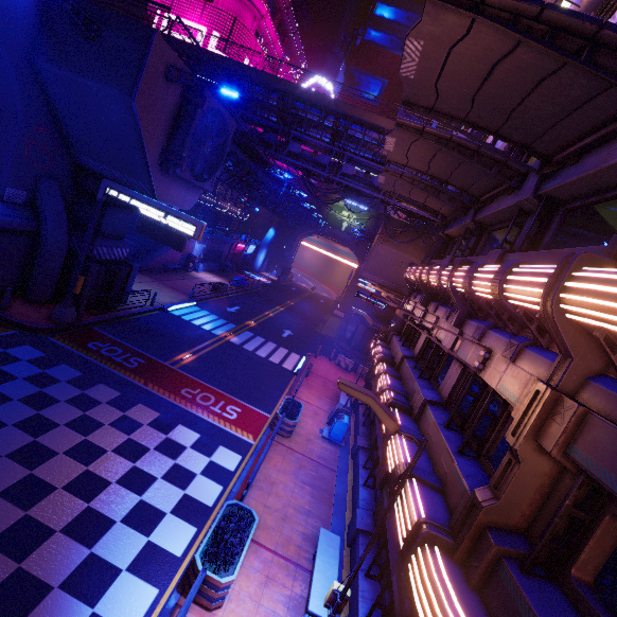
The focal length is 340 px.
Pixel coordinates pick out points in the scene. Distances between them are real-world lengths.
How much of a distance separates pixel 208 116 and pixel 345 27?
69.3 meters

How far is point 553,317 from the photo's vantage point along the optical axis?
4.76 meters

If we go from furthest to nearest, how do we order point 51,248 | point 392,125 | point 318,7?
point 318,7 → point 392,125 → point 51,248

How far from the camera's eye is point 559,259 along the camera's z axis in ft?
21.5

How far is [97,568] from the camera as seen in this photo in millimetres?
7642

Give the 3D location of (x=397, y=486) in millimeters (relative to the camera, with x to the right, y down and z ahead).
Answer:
(1811, 3637, 7087)

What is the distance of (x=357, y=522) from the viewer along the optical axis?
11.1 m

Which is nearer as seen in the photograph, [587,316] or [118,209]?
[587,316]

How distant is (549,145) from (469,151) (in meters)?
2.41

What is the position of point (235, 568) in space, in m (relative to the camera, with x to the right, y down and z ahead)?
(-1.69, 6.00, 7.98)

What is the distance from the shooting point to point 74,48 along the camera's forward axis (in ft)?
43.3

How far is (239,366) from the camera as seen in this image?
20700mm

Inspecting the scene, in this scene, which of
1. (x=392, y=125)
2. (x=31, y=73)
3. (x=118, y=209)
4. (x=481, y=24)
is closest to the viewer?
(x=481, y=24)

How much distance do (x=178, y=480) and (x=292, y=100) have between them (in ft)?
91.9

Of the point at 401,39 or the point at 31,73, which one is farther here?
the point at 401,39

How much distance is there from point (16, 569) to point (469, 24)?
13449 millimetres

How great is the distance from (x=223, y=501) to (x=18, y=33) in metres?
19.0

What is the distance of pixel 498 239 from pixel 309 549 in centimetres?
1200

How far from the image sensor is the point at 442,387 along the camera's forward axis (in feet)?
34.5

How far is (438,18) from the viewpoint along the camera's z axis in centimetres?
575

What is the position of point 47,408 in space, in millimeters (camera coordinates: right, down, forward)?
(-8717, 3326, 11280)

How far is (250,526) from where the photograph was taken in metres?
9.17

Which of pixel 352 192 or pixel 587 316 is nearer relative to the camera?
pixel 587 316
